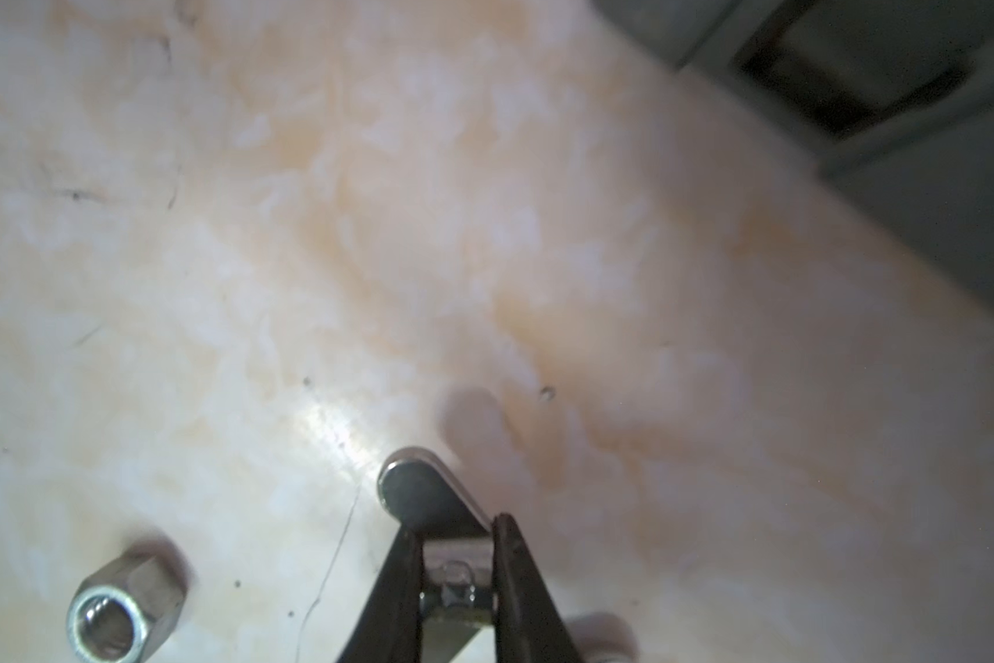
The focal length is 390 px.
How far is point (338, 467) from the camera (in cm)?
11.0
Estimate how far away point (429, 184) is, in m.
0.105
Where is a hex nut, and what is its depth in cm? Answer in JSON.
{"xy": [122, 616], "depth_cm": 11.1}
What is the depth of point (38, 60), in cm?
11.7
